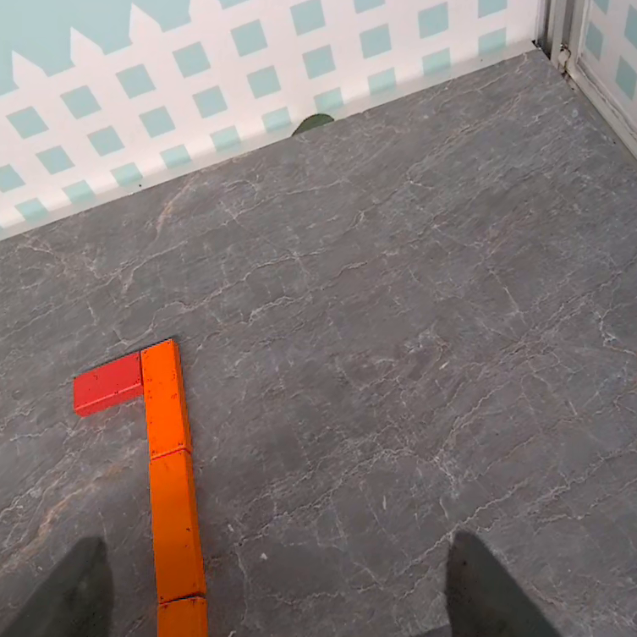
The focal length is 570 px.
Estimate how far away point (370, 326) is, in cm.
45.5
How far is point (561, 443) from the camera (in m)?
0.371
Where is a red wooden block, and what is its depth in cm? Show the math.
Location: (109, 384)
Opposite edges: (72, 398), (141, 372)
Size in the image = √((141 - 72)² + (398 - 372)²) = 74 px
Real size ≈ 6.3 cm
Depth = focal length · real size / size in the image = 570 · 6.3 / 74 = 48.5 cm
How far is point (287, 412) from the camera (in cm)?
43.4
